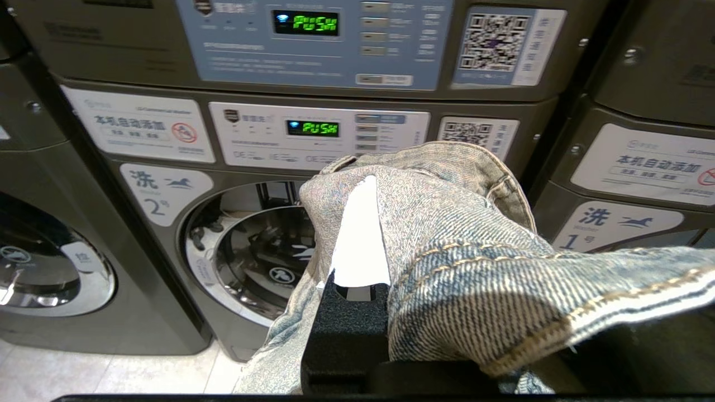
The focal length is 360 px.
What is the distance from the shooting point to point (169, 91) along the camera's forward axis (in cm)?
44.7

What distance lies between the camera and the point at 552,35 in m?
0.387

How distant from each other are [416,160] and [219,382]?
1.182 meters

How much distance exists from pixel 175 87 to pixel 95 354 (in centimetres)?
114.8

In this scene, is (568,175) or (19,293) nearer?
(568,175)

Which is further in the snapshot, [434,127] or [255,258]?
[255,258]

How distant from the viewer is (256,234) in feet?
2.236

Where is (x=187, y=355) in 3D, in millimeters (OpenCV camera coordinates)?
(-546, 492, 1157)

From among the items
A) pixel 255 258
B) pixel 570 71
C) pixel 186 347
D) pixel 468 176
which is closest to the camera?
pixel 468 176

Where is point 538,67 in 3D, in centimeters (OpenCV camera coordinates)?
(20.5, -15.2, 41.4)

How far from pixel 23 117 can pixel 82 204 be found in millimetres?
181

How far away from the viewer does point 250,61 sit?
408 mm

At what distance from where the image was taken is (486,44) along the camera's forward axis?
39.5 cm

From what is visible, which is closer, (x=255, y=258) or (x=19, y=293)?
(x=255, y=258)

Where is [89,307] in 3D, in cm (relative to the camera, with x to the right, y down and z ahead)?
(-67.5, 26.6, 90.6)

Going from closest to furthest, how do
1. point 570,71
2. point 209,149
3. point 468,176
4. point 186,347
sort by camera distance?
point 468,176, point 570,71, point 209,149, point 186,347

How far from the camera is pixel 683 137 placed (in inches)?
17.15

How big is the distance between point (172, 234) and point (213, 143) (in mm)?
266

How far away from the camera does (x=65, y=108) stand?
554 mm

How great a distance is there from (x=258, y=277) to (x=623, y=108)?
68.7cm

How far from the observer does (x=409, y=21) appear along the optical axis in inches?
14.71

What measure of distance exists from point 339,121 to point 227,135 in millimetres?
154

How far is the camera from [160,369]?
114.9 cm
